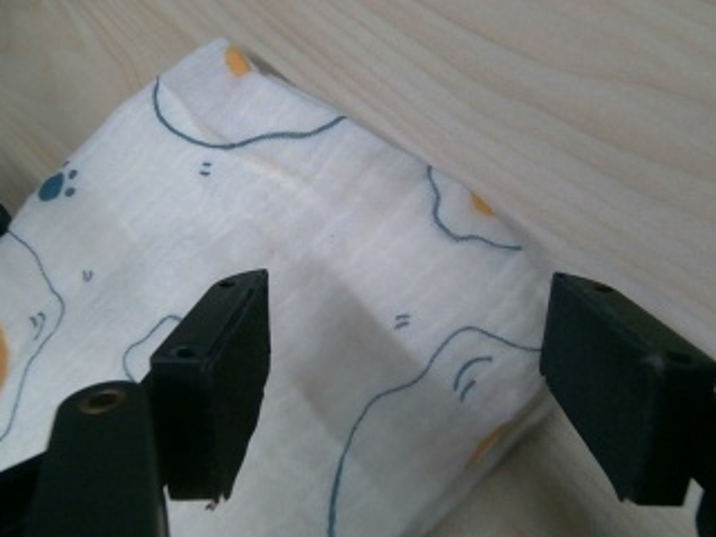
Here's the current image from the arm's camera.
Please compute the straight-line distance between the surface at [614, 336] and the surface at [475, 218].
4.6 cm
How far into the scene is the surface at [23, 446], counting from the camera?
12.3 cm
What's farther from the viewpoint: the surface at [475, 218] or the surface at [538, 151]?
The surface at [538, 151]
